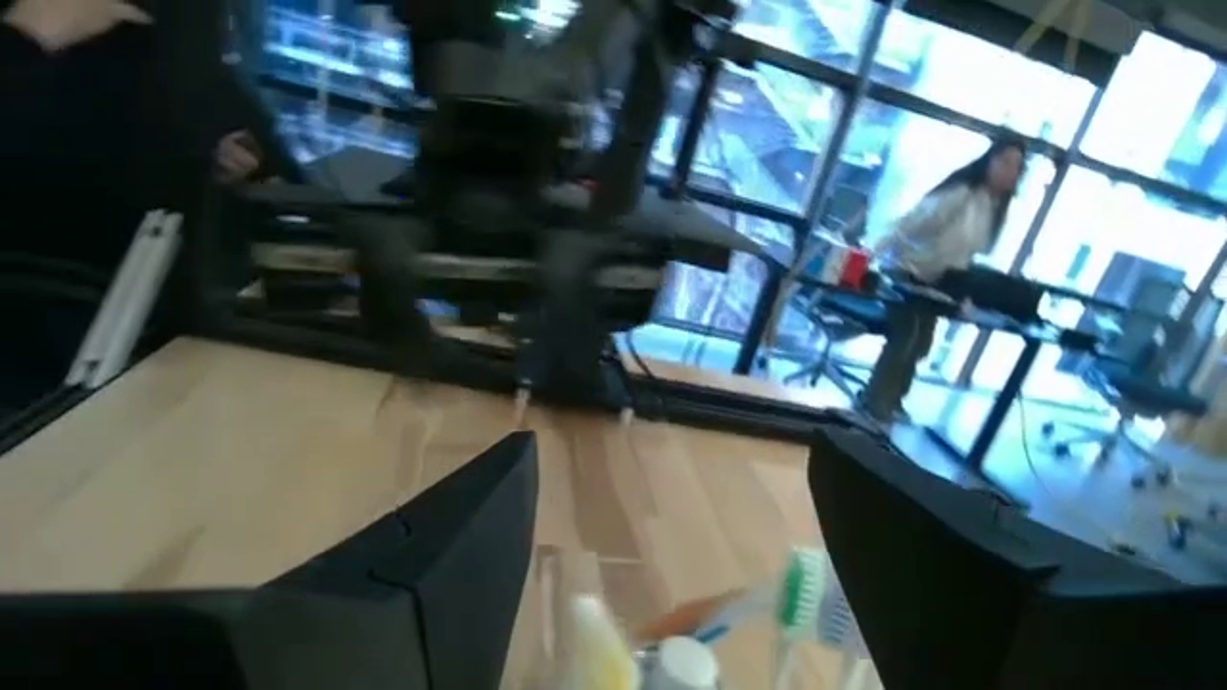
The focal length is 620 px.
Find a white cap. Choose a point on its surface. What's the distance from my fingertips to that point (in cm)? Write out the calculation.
Where the fingertips would meet: at (686, 449), depth ≈ 10.9 cm
White cap: at (683, 658), depth ≈ 22.1 cm
Forward = object depth - fingertip depth = 22.1 - 10.9 = 11.2 cm
Right of the fingertips ≈ 1.0 cm
Down from the fingertips ≈ 9.4 cm
Distance = √(forward² + right² + down²) = √(11.2² + 1.0² + 9.4²) = 14.7 cm
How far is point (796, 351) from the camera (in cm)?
312.5
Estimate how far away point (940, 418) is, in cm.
359.8
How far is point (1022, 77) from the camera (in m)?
3.46
